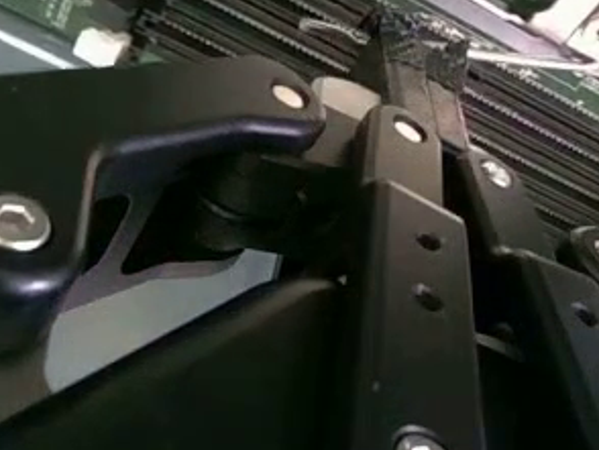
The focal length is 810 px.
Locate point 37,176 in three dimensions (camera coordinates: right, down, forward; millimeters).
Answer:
(-25, -5, 80)

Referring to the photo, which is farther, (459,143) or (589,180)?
(589,180)

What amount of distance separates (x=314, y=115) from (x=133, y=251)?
0.100ft

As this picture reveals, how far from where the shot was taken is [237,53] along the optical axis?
0.608 feet

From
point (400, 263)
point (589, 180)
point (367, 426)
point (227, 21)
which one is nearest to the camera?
point (367, 426)

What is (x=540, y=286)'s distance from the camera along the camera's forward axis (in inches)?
3.74

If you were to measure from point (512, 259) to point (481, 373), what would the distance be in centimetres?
1.8

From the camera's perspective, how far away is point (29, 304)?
0.235ft

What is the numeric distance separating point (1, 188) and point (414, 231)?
0.044 m

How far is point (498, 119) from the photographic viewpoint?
0.192m

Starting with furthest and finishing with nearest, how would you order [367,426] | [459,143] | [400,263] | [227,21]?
[227,21]
[459,143]
[400,263]
[367,426]

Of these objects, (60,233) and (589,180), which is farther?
(589,180)

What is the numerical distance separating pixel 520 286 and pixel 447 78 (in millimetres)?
62

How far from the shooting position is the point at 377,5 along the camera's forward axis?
17.5 cm

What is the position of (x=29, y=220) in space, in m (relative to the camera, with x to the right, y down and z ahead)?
(-0.025, -0.001, 0.075)

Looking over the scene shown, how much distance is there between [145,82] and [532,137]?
0.121m

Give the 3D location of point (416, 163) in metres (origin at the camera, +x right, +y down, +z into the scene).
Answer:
(0.016, -0.008, 0.111)

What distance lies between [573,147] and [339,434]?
0.485 ft

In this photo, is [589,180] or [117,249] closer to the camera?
[117,249]

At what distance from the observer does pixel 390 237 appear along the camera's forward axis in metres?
0.089

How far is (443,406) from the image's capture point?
71 millimetres

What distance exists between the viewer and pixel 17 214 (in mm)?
75

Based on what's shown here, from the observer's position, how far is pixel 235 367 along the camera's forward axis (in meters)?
0.075
